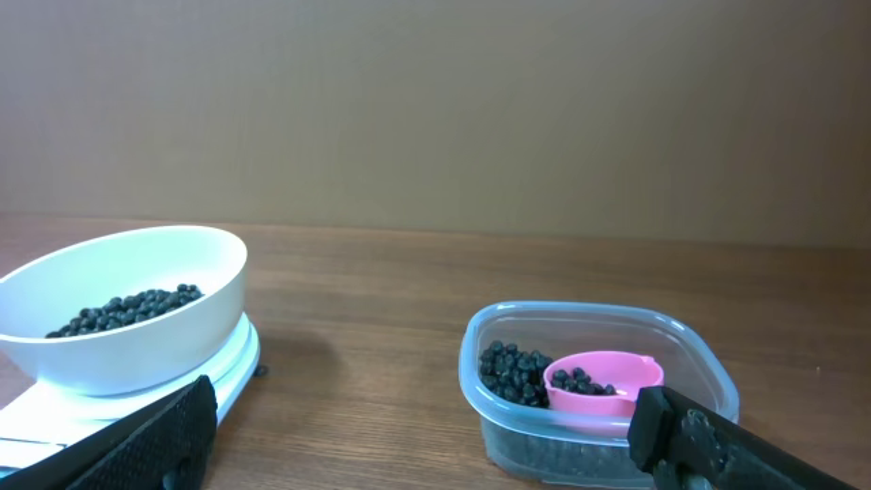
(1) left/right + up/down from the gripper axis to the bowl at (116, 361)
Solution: 193 mm to the left / 105 mm down.
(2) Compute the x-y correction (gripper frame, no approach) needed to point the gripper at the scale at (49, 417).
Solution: 262 mm to the left / 161 mm down.
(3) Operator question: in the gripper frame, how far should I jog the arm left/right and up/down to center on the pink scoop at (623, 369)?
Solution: 136 mm to the right / 140 mm down.
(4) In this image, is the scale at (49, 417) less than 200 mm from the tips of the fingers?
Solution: No.
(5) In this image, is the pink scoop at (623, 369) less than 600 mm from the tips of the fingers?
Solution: Yes.
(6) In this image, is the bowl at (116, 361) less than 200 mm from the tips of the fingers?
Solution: No.
